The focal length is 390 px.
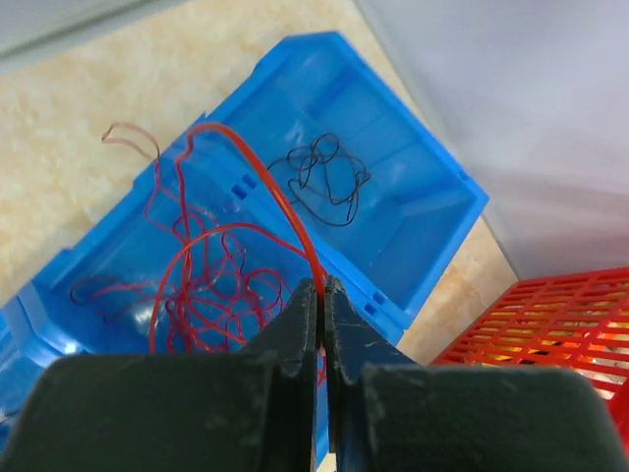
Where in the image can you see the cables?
(211, 289)

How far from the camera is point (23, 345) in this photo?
0.718 ft

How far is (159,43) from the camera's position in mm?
370

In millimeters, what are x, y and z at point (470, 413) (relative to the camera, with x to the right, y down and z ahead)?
(12, 14, 31)

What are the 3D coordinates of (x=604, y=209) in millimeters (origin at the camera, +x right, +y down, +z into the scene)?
(292, -27, 388)

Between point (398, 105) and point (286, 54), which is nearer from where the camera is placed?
point (398, 105)

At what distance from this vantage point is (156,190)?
313 mm

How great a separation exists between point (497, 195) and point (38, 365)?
1.590 feet

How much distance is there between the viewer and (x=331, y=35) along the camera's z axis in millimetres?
315

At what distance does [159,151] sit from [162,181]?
6.3cm

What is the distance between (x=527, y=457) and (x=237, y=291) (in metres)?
0.359

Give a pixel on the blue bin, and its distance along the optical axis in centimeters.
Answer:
[423,202], 41.1 centimeters

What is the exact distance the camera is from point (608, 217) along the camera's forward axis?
0.390 meters

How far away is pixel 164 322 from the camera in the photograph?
1.131 feet

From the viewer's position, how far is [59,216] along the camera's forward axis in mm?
326

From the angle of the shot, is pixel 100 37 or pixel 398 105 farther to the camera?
pixel 100 37

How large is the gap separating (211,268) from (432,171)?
0.230 meters

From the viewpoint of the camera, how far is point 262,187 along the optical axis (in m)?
0.279

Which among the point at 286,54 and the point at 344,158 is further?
the point at 344,158
